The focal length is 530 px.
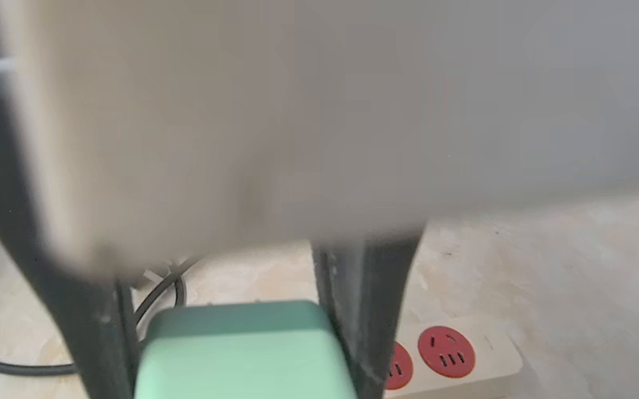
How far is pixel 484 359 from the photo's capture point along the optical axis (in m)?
0.40

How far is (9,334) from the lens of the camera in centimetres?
38.2

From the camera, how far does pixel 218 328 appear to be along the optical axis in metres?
0.11

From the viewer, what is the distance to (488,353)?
40.4cm

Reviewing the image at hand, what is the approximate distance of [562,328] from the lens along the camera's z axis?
0.46m

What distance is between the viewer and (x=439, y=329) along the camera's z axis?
40.9cm

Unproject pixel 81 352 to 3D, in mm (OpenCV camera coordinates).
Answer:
(-45, 27, 95)

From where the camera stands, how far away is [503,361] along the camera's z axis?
402 mm

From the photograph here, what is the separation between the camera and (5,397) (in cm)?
35.3

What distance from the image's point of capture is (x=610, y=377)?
435mm
